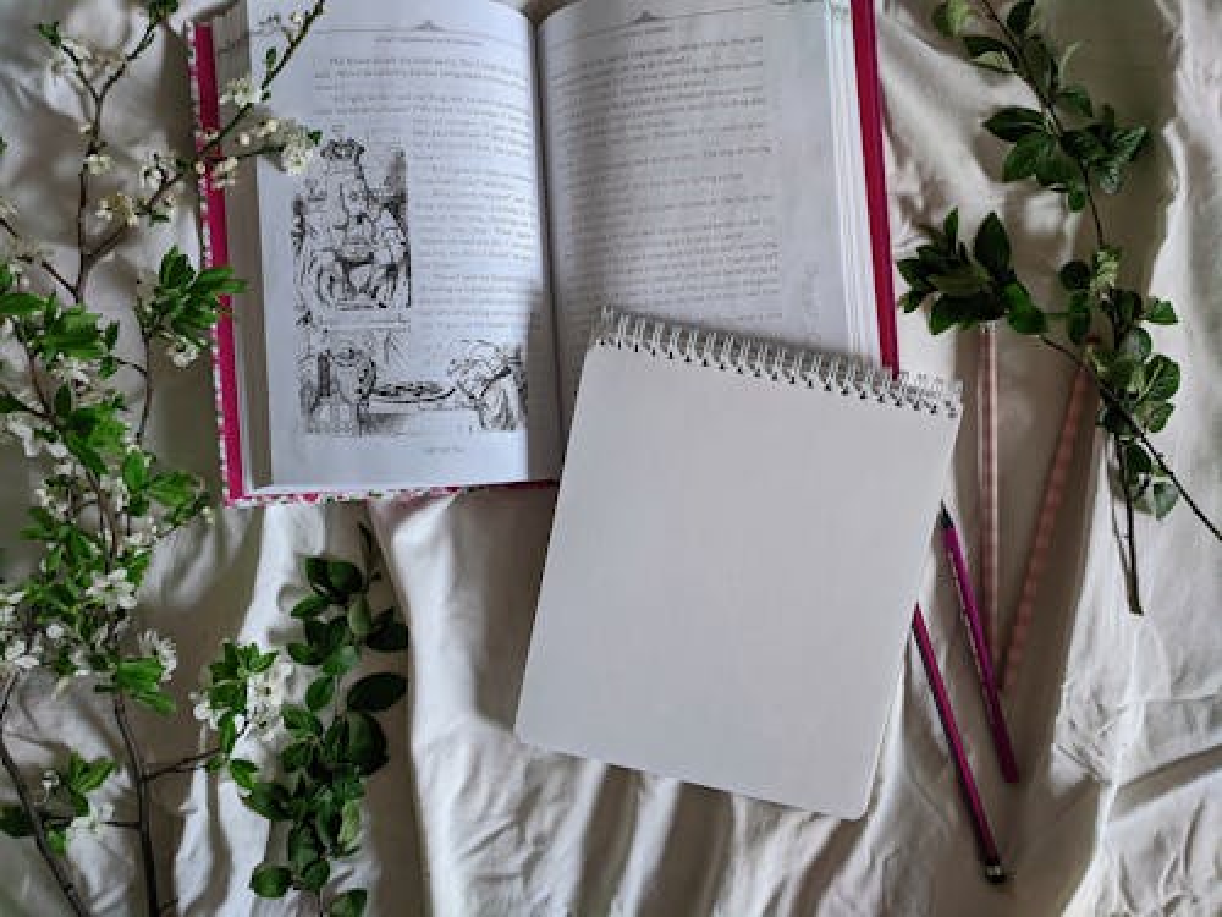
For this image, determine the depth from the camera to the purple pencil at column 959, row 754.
It's roughly 72.3 cm from the lens.
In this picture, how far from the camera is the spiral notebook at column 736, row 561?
About 72.1 cm from the camera.
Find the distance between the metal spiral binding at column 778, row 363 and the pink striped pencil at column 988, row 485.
It comes to 10.9 cm.
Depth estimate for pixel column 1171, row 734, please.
72.5 cm.
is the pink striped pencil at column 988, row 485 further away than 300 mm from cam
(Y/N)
Y
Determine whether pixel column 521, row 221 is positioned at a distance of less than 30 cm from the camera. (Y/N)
N
